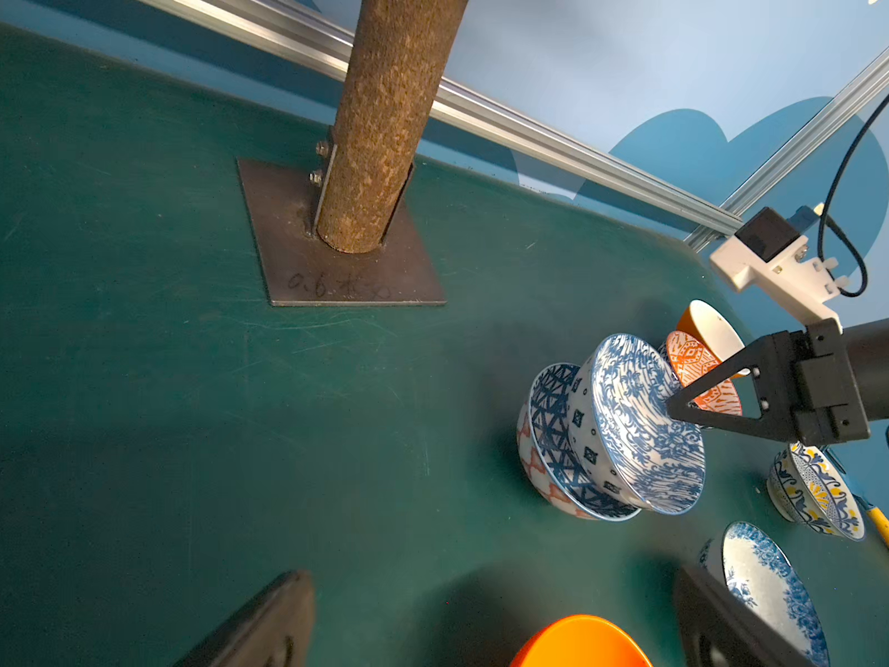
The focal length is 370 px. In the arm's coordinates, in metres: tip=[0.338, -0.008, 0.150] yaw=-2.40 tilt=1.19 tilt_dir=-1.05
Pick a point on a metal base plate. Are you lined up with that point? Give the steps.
Metal base plate: at (311, 274)
Where the gripper would land if lowered vertically: (364, 620)
Error right in the image ≈ -0.081 m
Error up in the image ≈ 0.195 m
Image right, in the arm's axes = (cos(yaw), sin(yaw)) = (cos(-2.40), sin(-2.40)) = (-0.737, -0.675)
Image up, in the arm's axes = (-sin(yaw), cos(yaw)) = (0.675, -0.737)
Move = error right × image right + error up × image up = -0.081 × (-0.737, -0.675) + 0.195 × (0.675, -0.737) = (0.191, -0.089) m
Goal = tip + move = (0.338, -0.008) + (0.191, -0.089) = (0.529, -0.097) m
Distance to move = √(0.191² + (-0.089)²) = 0.211 m
Lined up (within 0.02 m)? 0.211 ≥ 0.02, so no
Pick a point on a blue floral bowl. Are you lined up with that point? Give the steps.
Blue floral bowl: at (744, 559)
Where the gripper would land if lowered vertically: (364, 620)
Error right in the image ≈ 0.313 m
Error up in the image ≈ 0.053 m
Image right, in the arm's axes = (cos(yaw), sin(yaw)) = (cos(-2.40), sin(-2.40)) = (-0.737, -0.675)
Image up, in the arm's axes = (-sin(yaw), cos(yaw)) = (0.675, -0.737)
Move = error right × image right + error up × image up = 0.313 × (-0.737, -0.675) + 0.053 × (0.675, -0.737) = (-0.195, -0.250) m
Goal = tip + move = (0.338, -0.008) + (-0.195, -0.250) = (0.143, -0.258) m
Distance to move = √((-0.195)² + (-0.250)²) = 0.317 m
Lined up (within 0.02 m)? 0.317 ≥ 0.02, so no
